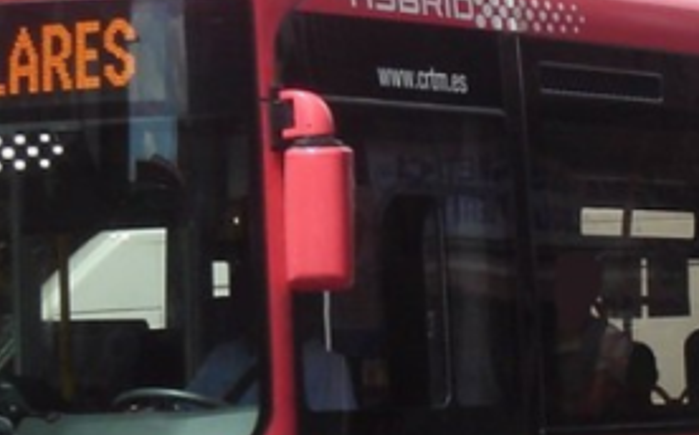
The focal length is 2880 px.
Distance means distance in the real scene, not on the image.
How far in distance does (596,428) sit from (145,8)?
236 cm

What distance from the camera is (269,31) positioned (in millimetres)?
8668

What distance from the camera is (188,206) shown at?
857cm

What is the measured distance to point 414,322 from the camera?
909 centimetres

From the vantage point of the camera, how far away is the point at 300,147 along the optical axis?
8374 mm

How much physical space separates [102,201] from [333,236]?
82 cm

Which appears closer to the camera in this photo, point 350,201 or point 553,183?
point 350,201

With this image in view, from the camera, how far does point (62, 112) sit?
8.70 metres

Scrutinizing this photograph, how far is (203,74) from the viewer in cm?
856

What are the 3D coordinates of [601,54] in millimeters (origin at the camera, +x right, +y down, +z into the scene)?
(893, -579, 10208)

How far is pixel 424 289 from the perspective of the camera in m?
9.16

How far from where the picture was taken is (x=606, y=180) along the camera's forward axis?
10156 millimetres

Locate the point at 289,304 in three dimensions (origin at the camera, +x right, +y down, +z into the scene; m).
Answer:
(-0.18, 0.26, 8.51)

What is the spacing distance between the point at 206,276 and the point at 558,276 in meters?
1.70

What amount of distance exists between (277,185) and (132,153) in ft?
1.48

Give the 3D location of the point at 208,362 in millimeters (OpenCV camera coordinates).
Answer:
(-416, 430, 8517)

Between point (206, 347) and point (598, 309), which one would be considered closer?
point (206, 347)

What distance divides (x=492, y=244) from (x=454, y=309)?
36cm

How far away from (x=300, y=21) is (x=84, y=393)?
1.30m

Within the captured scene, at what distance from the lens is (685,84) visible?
10628mm
